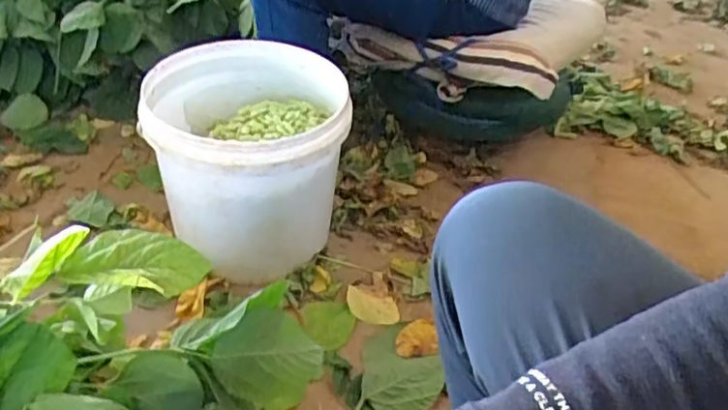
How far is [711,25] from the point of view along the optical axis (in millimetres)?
1636

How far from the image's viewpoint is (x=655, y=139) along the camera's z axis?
1252 millimetres

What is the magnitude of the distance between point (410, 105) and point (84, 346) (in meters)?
0.71

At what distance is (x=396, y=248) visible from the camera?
1.01 m

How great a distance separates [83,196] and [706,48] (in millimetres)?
1414

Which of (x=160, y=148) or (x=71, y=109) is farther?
(x=71, y=109)

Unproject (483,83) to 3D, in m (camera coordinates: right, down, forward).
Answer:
(0.190, -0.193, 1.022)

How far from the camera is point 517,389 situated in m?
0.29

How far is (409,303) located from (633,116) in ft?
2.25

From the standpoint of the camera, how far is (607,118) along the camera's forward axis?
1.28 meters

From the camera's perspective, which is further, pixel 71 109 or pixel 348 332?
pixel 71 109

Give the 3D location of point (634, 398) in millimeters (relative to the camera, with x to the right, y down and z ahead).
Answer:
(117, 84, 278)

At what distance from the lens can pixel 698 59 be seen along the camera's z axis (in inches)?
59.23

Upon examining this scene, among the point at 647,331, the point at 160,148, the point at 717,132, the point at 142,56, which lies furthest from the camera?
the point at 717,132

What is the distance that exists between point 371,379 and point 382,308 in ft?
0.44

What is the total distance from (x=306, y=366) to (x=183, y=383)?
0.12 m

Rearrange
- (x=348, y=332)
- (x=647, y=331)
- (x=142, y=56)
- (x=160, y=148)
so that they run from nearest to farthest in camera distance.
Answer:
(x=647, y=331) → (x=160, y=148) → (x=348, y=332) → (x=142, y=56)

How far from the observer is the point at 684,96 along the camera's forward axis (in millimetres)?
1382

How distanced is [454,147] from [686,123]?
1.662 ft

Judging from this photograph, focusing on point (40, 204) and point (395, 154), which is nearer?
point (40, 204)

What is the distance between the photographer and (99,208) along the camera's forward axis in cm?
100.0

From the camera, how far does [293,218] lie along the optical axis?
2.857 ft

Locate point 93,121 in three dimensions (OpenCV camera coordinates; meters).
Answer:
(-0.516, -0.160, 1.228)
